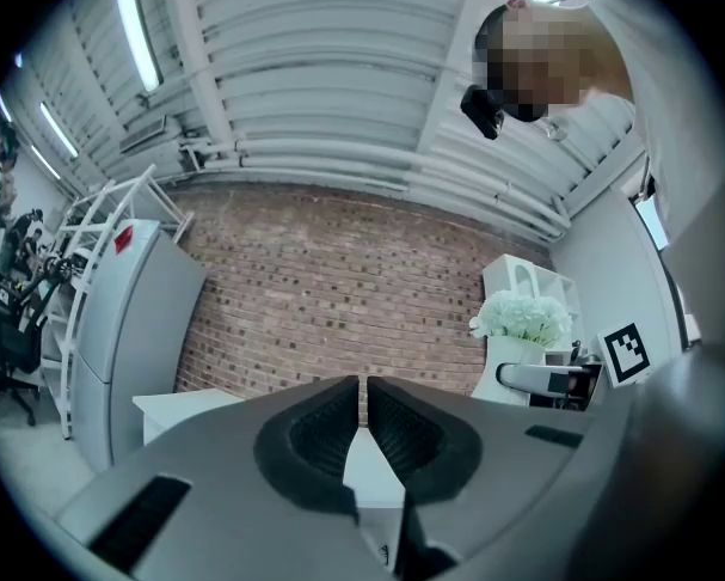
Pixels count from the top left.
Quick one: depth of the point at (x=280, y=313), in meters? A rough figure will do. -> ~1.1 m
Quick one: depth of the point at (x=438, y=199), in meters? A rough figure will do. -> ~1.5 m
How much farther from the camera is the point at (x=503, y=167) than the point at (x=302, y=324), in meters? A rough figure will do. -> ~0.2 m
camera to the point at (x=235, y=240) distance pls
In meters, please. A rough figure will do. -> ~1.2 m
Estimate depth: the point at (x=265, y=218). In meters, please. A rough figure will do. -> ~1.3 m
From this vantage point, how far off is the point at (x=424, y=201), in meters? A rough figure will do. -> ~1.6 m
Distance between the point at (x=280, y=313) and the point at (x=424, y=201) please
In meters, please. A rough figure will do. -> ~1.6 m
